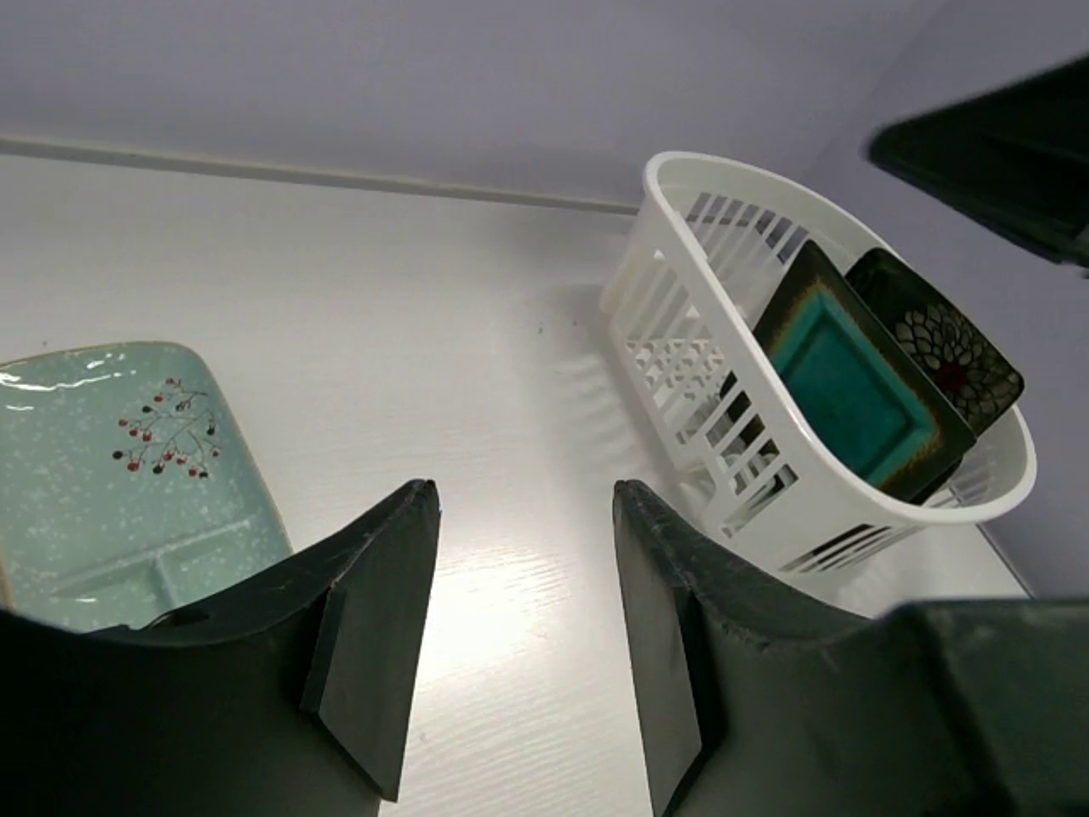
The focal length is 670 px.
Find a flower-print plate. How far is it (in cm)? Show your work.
Location: (945, 349)
Edge pixels: (870, 254), (1003, 412)
Size in pixels = sqrt((1003 - 870)^2 + (412 - 254)^2) = 207 px
True size ≈ 17.9 cm
Depth = focal length * true size / size in pixels = 670 * 17.9 / 207 = 57.9 cm
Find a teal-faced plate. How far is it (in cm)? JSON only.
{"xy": [851, 383], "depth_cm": 51.9}
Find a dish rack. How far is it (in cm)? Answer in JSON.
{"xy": [681, 189], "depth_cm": 63.4}
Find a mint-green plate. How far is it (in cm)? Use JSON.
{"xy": [119, 479], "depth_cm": 39.1}
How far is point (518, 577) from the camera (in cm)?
46.9
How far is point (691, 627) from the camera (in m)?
0.072
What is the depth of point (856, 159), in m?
0.891
